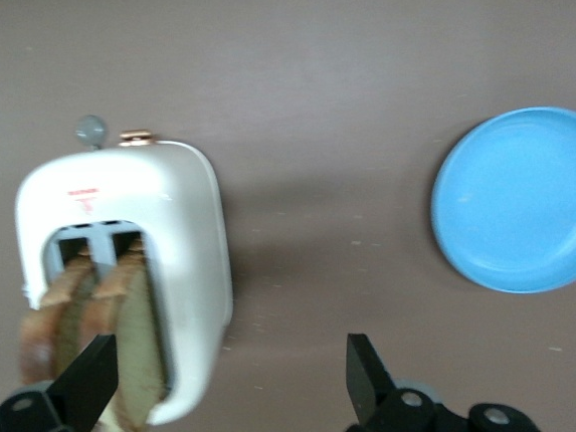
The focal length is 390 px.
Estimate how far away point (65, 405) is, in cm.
11.3
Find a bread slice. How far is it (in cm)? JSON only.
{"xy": [119, 308], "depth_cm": 24.4}
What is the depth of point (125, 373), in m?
0.245
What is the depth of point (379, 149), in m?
0.424
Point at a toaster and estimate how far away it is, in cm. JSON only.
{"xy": [148, 188], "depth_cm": 27.4}
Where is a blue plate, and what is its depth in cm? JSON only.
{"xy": [503, 206], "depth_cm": 41.9}
